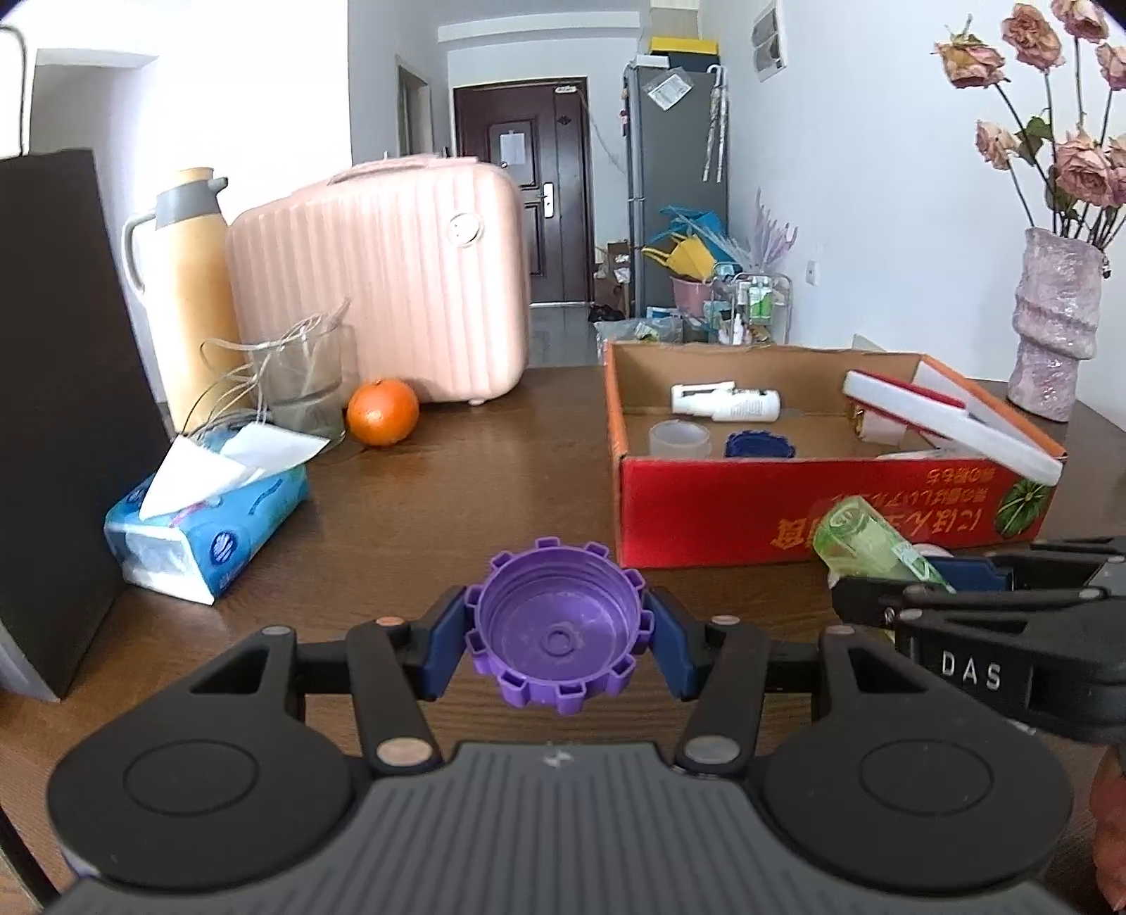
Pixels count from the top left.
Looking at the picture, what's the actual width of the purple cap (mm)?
47 mm
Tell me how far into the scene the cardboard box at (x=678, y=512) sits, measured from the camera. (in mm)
269 mm
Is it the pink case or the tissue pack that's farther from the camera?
the pink case
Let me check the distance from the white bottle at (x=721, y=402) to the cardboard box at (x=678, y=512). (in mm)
217 mm
